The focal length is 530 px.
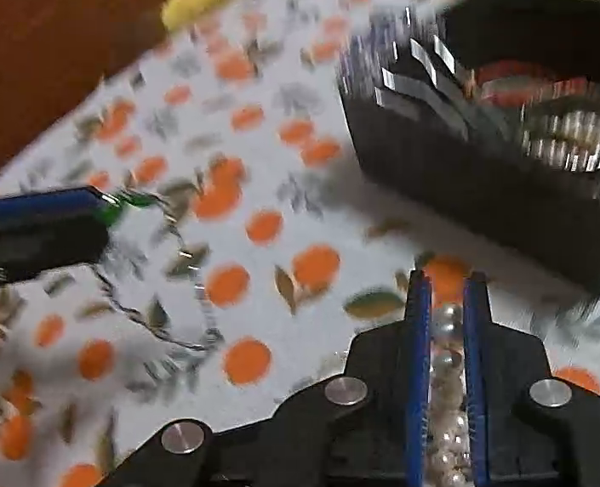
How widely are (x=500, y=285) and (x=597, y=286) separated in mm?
38

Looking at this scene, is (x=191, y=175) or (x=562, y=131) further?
(x=191, y=175)

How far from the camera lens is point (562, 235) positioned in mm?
166

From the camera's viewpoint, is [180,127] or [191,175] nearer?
[191,175]

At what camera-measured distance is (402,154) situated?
211 mm

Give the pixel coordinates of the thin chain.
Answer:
(169, 293)

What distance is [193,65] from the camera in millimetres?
384

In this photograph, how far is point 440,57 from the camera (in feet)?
0.716

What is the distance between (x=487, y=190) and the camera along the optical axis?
0.597 feet

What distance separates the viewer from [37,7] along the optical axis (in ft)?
2.341

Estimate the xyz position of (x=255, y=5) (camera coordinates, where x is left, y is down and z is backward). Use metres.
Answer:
(0.047, -0.203, -0.426)

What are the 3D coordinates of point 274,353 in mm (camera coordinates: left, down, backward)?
(12, 45, -211)

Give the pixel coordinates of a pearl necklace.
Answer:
(450, 404)

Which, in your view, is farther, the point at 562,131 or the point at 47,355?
the point at 47,355

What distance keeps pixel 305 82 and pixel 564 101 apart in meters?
0.165

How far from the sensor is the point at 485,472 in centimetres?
7.0

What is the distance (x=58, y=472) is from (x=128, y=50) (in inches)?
19.47

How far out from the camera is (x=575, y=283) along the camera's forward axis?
181 millimetres

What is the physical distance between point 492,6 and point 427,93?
9.1 cm
